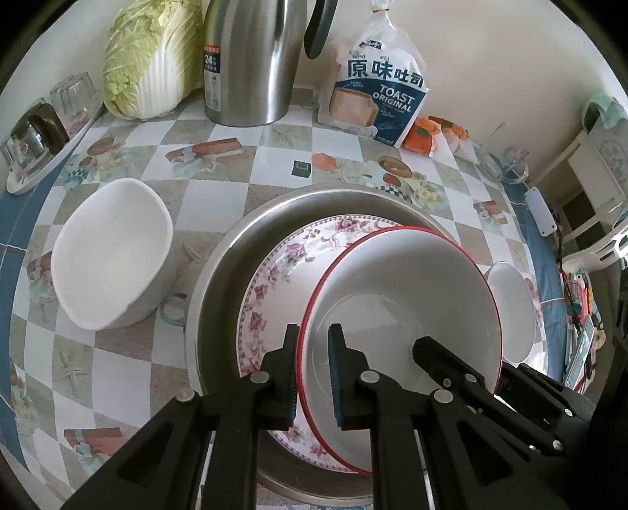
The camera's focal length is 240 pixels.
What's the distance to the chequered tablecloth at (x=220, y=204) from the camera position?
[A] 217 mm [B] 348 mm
A

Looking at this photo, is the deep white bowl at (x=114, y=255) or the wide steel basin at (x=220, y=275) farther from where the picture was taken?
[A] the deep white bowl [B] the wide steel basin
A

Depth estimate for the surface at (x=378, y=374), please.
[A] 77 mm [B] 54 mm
A

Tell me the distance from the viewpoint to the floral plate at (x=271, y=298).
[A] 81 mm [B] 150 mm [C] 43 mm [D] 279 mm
B

